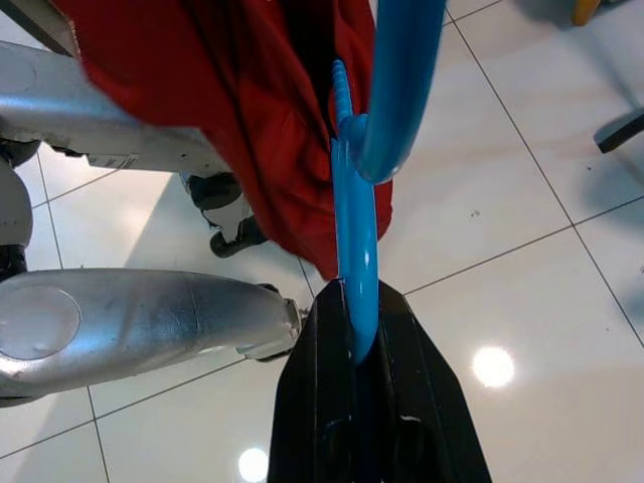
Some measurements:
When you look at this picture and think about how far things are from the camera, which would you say is nearer, the spot at (x=571, y=66) or the spot at (x=448, y=406)?
Answer:
the spot at (x=448, y=406)
Which is farther away in this picture, the spot at (x=550, y=196) or the spot at (x=335, y=352)?
Answer:
the spot at (x=550, y=196)
How far off is the spot at (x=512, y=365) from whoever took this picture?
Answer:
79.0cm
what depth is the spot at (x=13, y=368) at
Answer:
24.7cm
Give the depth of the spot at (x=639, y=289) relative to the camera.
Answer:
78.7cm
Now find how far the spot at (x=550, y=196) is from the spot at (x=639, y=289).
Answer:
24.2cm
How much is the distance from the spot at (x=571, y=66) to the spot at (x=13, y=368)?
Answer:
109.3cm
